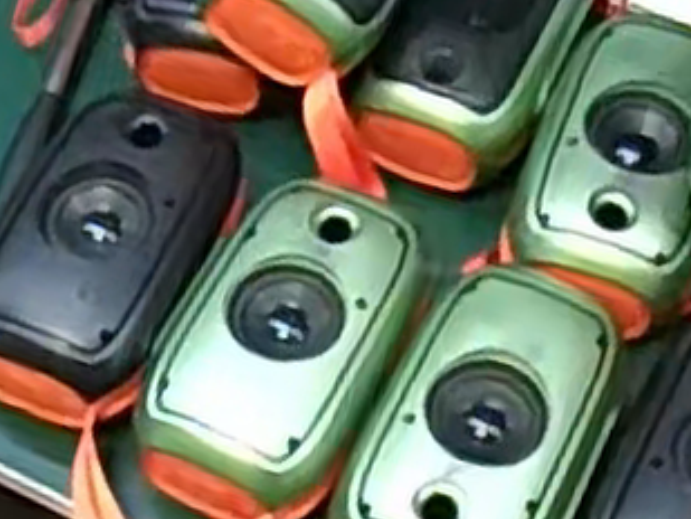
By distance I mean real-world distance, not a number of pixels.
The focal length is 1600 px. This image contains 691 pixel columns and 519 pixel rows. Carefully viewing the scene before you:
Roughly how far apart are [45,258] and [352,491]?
179mm

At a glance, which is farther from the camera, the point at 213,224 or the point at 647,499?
the point at 213,224

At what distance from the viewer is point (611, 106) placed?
0.777 meters

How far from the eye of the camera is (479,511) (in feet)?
2.177

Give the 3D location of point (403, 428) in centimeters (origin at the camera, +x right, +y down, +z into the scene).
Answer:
(2.5, 7.2, 67.7)

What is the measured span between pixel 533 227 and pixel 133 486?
0.727 feet

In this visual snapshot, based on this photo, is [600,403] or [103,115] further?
[103,115]

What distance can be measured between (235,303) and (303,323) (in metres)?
0.032

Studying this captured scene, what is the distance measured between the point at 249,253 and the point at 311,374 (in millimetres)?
66

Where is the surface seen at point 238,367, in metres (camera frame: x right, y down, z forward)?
(-0.047, 0.048, 0.699)

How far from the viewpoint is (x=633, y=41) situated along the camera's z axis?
0.804 m

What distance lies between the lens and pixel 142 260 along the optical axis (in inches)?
28.81

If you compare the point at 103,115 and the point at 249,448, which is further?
the point at 103,115

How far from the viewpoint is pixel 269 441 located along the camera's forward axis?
0.686 meters

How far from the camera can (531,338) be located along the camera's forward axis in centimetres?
70.0

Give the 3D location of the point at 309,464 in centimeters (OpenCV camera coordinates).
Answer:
(-1.5, 8.8, 68.5)

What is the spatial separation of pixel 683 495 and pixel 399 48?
260 mm

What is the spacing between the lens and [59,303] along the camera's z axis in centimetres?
71.7

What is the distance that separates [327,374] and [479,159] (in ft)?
0.509

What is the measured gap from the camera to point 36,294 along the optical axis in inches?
28.25

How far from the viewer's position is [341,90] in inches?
31.00
